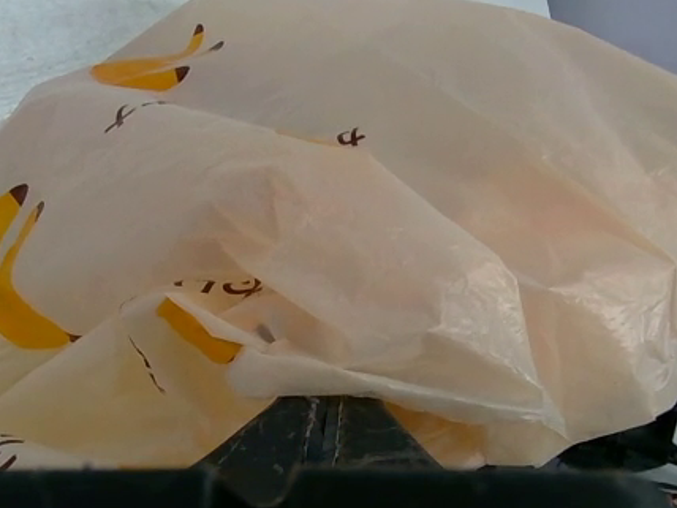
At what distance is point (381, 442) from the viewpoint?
0.09 metres

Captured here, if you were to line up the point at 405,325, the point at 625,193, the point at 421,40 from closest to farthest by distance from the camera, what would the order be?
the point at 405,325 → the point at 625,193 → the point at 421,40

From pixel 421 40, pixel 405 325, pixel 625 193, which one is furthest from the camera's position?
pixel 421 40

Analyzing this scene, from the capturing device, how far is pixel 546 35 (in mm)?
145

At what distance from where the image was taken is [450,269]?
0.11 m

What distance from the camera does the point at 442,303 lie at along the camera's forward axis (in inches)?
4.05

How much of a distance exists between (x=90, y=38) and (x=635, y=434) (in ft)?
1.38

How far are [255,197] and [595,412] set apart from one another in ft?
0.26

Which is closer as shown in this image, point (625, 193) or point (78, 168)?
point (625, 193)

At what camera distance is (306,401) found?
10.9cm

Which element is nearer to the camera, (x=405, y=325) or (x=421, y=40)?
(x=405, y=325)

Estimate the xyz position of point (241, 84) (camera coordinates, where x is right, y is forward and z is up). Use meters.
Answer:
(-0.026, 0.171, 0.045)

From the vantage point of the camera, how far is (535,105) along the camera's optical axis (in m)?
0.14

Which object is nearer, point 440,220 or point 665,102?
point 440,220

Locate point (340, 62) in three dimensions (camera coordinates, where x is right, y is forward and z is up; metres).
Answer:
(0.001, 0.157, 0.047)

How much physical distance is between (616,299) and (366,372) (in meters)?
0.05

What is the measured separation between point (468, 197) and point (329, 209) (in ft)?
0.10

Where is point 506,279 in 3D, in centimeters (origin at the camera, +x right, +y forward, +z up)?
(3.0, 10.9, -0.5)

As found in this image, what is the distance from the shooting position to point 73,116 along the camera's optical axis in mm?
183

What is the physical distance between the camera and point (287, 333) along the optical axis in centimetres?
11.4

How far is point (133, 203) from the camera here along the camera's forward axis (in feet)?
0.49

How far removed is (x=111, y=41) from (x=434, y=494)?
35.5 cm

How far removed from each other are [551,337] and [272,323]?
0.174 ft
